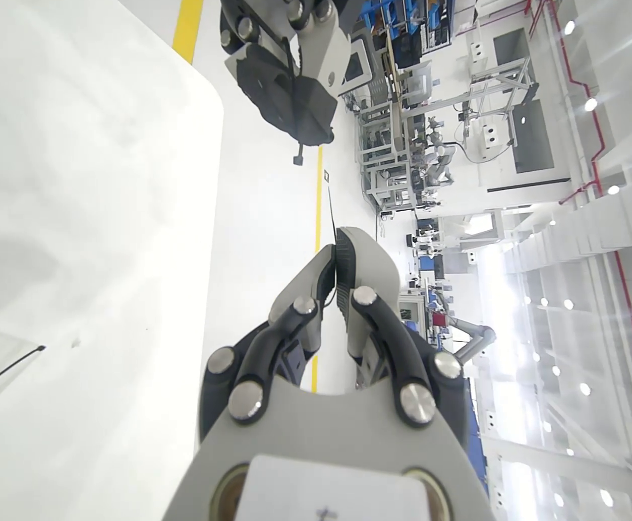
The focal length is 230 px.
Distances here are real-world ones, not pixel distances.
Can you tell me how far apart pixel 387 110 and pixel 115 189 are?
4.47 m

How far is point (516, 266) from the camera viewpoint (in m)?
5.13

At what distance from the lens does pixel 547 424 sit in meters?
4.60

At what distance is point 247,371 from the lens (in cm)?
7.0

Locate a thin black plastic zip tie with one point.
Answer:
(298,157)

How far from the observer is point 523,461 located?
4278mm

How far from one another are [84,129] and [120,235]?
0.15 metres

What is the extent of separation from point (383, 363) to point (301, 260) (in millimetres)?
2043

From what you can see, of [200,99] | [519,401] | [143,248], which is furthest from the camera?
[519,401]

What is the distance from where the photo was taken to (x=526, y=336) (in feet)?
16.19

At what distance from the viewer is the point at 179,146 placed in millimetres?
443

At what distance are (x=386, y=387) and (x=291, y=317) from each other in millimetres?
38

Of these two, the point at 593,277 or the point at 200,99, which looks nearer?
the point at 200,99

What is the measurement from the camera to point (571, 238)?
3.79 meters

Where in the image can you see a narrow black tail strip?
(332,214)

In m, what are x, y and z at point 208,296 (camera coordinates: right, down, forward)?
(-0.579, 0.188, 1.301)

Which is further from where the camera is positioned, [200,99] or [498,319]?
[498,319]

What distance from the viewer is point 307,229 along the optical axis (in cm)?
221.5

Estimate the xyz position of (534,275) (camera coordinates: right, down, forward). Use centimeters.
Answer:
(510.9, 33.6, 487.0)
